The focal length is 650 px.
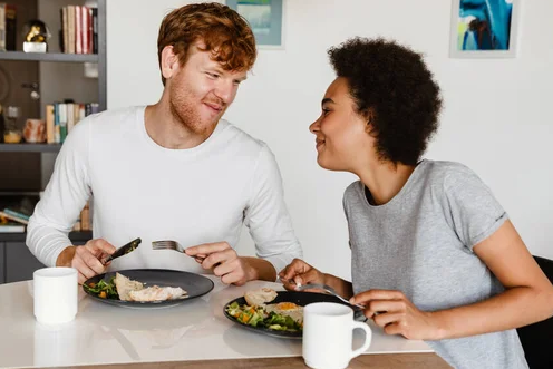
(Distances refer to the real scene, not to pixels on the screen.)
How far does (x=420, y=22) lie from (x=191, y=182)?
74.7 inches

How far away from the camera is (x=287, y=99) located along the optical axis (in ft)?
11.0

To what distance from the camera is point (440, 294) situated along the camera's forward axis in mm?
1393

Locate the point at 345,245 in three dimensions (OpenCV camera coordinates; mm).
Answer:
(367, 329, 3494)

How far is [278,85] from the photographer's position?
3336 millimetres

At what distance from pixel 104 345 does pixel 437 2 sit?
2.68 m

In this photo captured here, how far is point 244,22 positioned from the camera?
6.07ft

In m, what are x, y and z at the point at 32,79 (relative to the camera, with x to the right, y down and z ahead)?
(-2.21, -0.95, 5.84)

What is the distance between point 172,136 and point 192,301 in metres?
0.64

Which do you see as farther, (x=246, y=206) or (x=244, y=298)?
(x=246, y=206)

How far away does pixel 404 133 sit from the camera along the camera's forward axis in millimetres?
1482

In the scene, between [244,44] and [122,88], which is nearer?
[244,44]

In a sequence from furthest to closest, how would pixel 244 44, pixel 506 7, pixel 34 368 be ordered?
pixel 506 7
pixel 244 44
pixel 34 368

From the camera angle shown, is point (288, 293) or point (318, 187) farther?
point (318, 187)

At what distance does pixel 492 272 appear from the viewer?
1403mm

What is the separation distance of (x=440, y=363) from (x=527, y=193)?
232 cm

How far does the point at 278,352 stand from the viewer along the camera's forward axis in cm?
113

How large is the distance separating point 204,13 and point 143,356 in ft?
3.49

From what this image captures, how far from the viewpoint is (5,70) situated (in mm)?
5756

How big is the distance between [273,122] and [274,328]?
226cm

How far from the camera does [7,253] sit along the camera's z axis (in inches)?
120

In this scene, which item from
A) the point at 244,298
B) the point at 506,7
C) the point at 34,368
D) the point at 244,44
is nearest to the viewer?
the point at 34,368

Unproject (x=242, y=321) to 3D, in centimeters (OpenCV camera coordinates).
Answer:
(-6, 26, 121)
